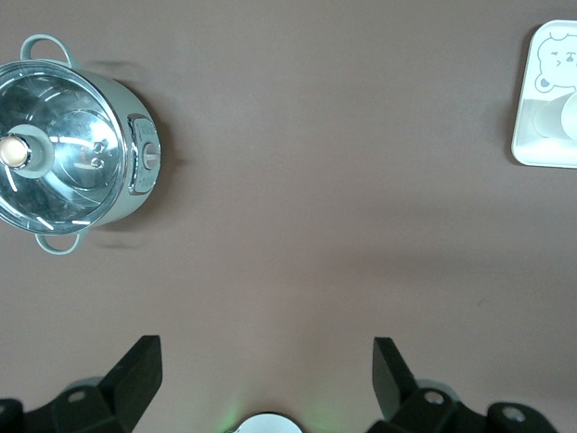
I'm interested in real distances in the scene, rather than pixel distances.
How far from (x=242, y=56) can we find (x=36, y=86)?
1.000 feet

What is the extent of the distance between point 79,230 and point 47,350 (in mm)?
362

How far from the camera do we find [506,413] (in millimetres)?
95

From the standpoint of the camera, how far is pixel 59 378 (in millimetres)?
723

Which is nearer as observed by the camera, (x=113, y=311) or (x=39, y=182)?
(x=39, y=182)

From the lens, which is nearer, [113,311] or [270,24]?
[270,24]

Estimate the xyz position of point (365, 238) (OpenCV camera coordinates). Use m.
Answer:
(0.136, 0.040, 0.638)

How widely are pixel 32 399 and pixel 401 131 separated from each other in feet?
2.94

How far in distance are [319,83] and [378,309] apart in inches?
16.24

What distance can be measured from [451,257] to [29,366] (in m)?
0.85

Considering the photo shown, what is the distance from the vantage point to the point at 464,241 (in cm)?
63.0

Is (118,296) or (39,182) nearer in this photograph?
(39,182)

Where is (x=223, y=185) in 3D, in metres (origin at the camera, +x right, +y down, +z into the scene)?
(-0.115, -0.054, 0.635)

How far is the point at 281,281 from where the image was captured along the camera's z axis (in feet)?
2.17

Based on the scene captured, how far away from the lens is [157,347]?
147 millimetres

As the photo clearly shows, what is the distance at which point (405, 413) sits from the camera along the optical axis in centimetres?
9.8

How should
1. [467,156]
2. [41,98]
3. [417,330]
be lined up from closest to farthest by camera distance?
[41,98] < [467,156] < [417,330]

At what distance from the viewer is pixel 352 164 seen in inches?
24.25

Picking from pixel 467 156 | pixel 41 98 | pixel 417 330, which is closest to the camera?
pixel 41 98

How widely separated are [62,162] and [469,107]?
67.0 centimetres

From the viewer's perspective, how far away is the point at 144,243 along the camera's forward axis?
0.66m

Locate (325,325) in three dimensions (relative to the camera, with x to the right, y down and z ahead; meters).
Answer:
(0.069, 0.206, 0.672)

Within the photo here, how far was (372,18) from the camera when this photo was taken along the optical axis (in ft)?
1.88
